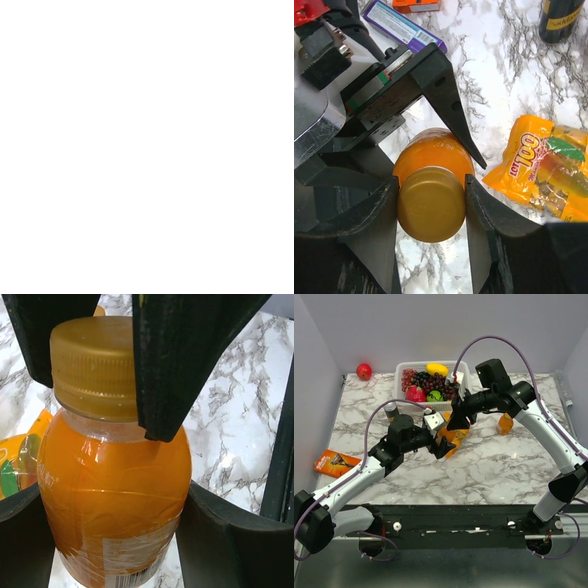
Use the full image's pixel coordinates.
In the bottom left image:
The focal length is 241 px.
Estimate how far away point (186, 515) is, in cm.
10.5
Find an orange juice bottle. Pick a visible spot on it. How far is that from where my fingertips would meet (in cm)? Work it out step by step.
Where the fingertips would meet: at (117, 474), depth ≈ 14.9 cm
Orange juice bottle: at (114, 495), depth ≈ 7.5 cm
Forward = object depth - fingertip depth = 7.5 - 14.9 = -7.4 cm
Right of the fingertips ≈ 0.2 cm
Down from the fingertips ≈ -0.2 cm
Total distance = √(forward² + right² + down²) = √((-7.4)² + 0.2² + (-0.2)²) = 7.4 cm
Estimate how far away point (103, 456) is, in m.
0.074
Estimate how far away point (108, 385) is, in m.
0.060
